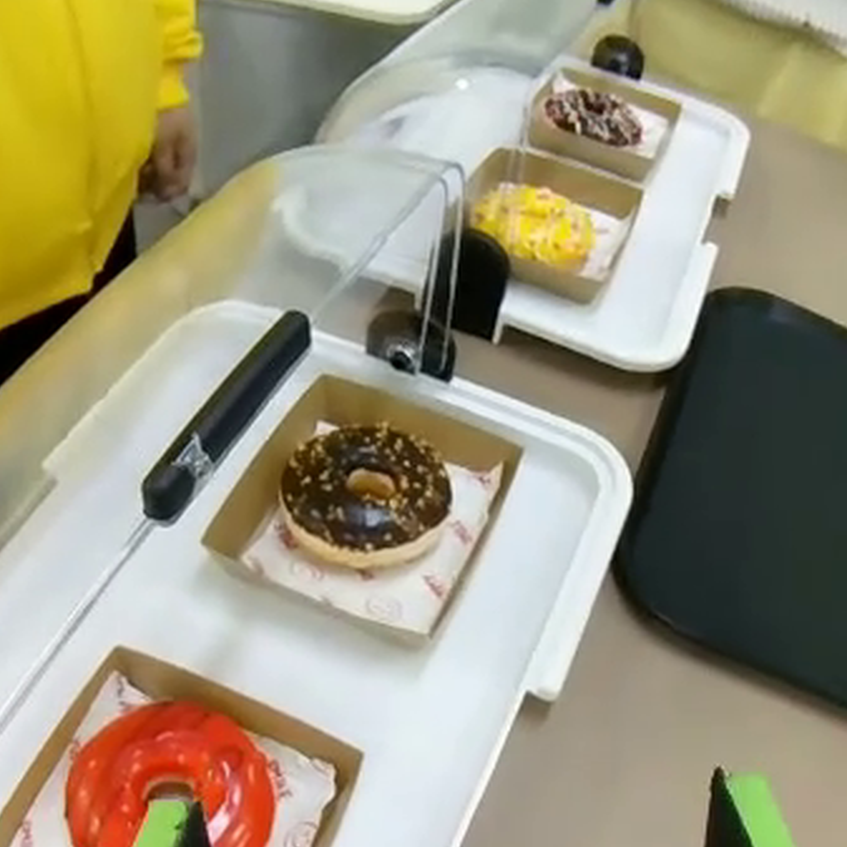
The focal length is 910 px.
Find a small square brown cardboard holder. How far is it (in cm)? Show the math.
Location: (335, 400)
Edge pixels: (254, 458), (482, 552)
Size in pixels = √((482 - 254)² + (552 - 458)²) = 247 px
True size ≈ 13.5 cm
Depth = focal length × true size / size in pixels = 910 × 13.5 / 247 = 49.7 cm
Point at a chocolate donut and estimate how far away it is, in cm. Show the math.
Location: (365, 493)
Edge pixels: (280, 497), (451, 497)
Size in pixels = 451 - 280 = 171 px
True size ≈ 9.2 cm
Depth = focal length × true size / size in pixels = 910 × 9.2 / 171 = 49.0 cm
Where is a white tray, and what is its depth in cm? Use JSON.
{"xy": [637, 325], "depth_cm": 63.2}
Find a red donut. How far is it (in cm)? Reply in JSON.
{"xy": [184, 745], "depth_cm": 38.4}
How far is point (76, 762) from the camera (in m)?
0.380
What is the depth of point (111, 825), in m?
0.358
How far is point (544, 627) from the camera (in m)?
0.469
